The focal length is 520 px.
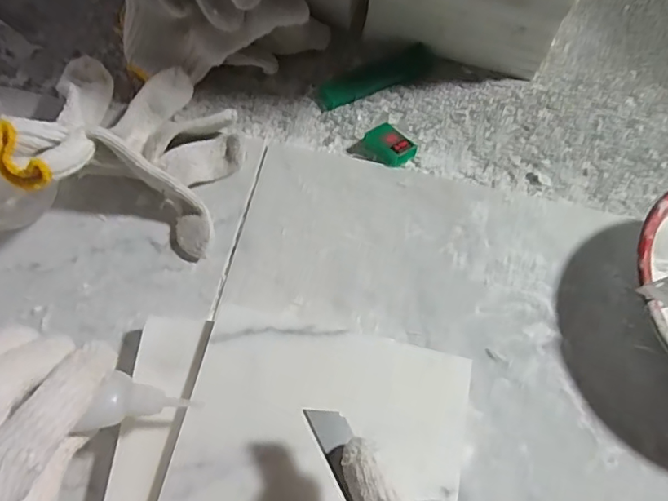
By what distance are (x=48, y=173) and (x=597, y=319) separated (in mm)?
354

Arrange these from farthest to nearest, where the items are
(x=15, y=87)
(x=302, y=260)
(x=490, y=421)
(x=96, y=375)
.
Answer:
(x=15, y=87)
(x=302, y=260)
(x=490, y=421)
(x=96, y=375)

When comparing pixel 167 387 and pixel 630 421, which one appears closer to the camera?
pixel 167 387

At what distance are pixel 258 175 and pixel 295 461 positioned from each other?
20.2cm

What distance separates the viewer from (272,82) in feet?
1.409

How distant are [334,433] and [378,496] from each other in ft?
0.130

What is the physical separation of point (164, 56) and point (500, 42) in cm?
26.8

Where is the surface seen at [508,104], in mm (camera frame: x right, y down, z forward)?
(147, -123, 439)

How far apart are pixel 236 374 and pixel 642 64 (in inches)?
17.41

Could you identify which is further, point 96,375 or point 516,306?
point 516,306

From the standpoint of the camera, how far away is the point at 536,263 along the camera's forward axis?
0.366 m

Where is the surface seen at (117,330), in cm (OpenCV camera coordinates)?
(-13.9, 5.1, 32.6)

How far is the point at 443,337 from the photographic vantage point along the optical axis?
340 millimetres

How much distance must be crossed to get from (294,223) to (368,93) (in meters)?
0.140

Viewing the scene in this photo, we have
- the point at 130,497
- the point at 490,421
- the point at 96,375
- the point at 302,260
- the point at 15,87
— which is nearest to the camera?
the point at 96,375

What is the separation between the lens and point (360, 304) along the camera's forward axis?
34.6 centimetres

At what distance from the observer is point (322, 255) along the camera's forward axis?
0.360 m

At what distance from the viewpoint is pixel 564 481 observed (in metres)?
0.309

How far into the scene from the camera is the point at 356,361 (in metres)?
0.300

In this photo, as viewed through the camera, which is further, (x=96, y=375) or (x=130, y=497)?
(x=130, y=497)

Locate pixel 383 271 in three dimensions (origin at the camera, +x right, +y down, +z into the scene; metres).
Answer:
(0.034, 0.014, 0.357)

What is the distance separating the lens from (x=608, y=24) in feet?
1.604

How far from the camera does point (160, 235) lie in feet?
1.169
